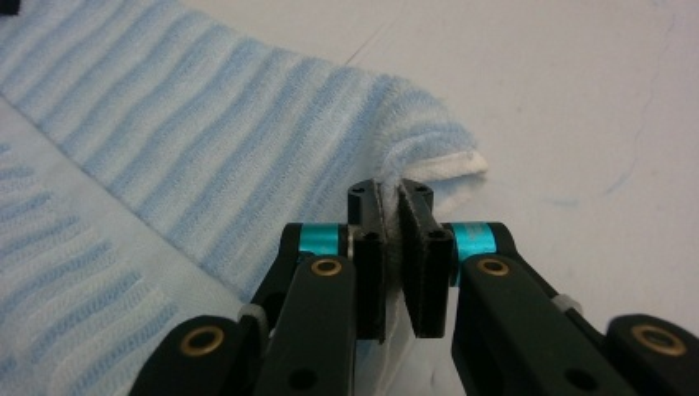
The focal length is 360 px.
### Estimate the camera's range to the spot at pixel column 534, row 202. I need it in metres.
0.137 m.

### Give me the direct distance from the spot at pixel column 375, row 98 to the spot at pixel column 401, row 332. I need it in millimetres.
102 mm.

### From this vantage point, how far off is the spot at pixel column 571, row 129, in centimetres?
15.5 cm.

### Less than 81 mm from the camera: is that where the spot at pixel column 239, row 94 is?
Nope.

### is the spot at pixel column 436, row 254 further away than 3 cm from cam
Yep.

